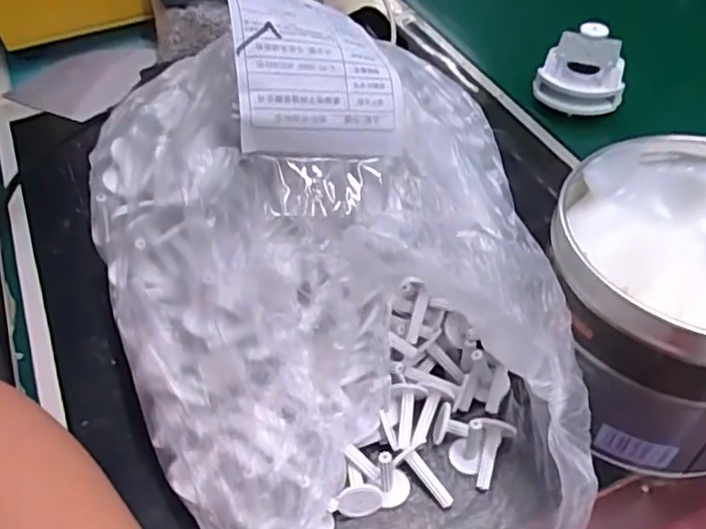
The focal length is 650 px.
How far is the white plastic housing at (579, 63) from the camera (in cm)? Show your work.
Edge pixels: (585, 22), (585, 117)
Real span ≈ 7.3 cm
Span in the image = 117 − 22 = 95 px
Distance from the camera = focal length × real span ÷ span in the image = 650 × 7.3 ÷ 95 = 49.9 cm
